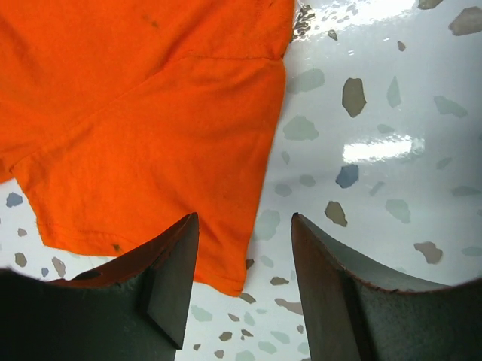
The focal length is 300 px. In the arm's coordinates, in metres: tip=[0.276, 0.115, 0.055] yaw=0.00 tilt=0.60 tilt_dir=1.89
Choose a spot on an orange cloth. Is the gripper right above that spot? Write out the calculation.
Orange cloth: pixel (141, 105)
Where the gripper would land: (259, 191)
Error right in the picture: about -0.073 m
Error up in the picture: about 0.054 m
Picture right, in the arm's axes = (cos(yaw), sin(yaw)) = (cos(0.00), sin(0.00)) = (1.000, 0.000)
Picture up, in the arm's axes = (-sin(yaw), cos(yaw)) = (0.000, 1.000)
Move = error right * picture right + error up * picture up = -0.073 * (1.000, 0.000) + 0.054 * (0.000, 1.000) = (-0.073, 0.054) m
New position = tip + move = (0.276, 0.115) + (-0.073, 0.054) = (0.203, 0.169) m
Length of the move = sqrt((-0.073)^2 + 0.054^2) = 0.091 m
Lined up (within 0.02 m)? 0.091 >= 0.02, so no
